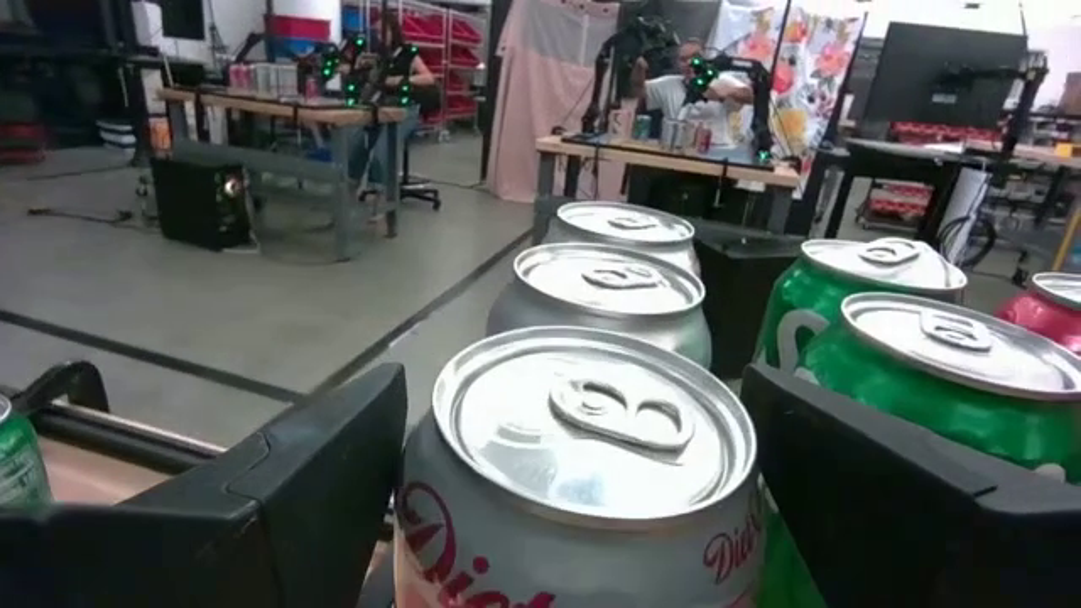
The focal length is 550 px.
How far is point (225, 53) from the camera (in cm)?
325.9
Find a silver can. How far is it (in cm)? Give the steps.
Pixel: (583, 286)
Endpoints: (509, 284), (703, 313)
Size in pixels = sqrt((703 - 509)^2 + (313 - 284)^2) = 196 px
Real size: about 5.3 cm
Distance from the camera = focal length * real size / size in pixels = 550 * 5.3 / 196 = 14.9 cm
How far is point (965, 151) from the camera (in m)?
2.514
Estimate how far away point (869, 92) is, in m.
2.448
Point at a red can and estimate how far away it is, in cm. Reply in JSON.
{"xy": [1044, 309], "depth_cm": 18.8}
